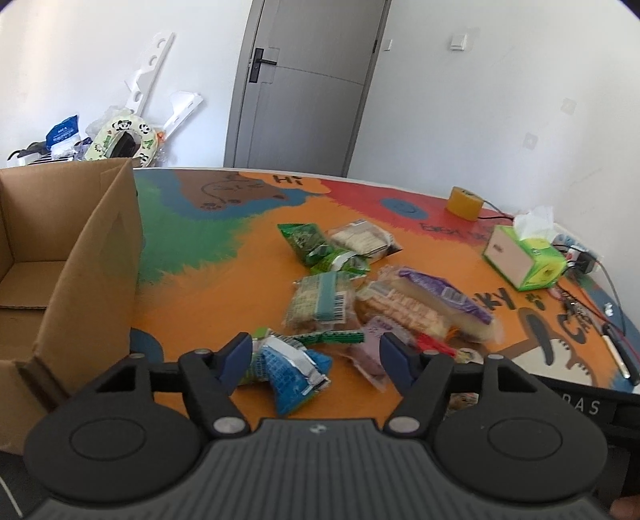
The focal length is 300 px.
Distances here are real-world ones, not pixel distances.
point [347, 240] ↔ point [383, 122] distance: 1.527 meters
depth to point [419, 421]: 0.061 meters
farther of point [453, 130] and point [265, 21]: point [265, 21]
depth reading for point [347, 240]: 0.313 meters
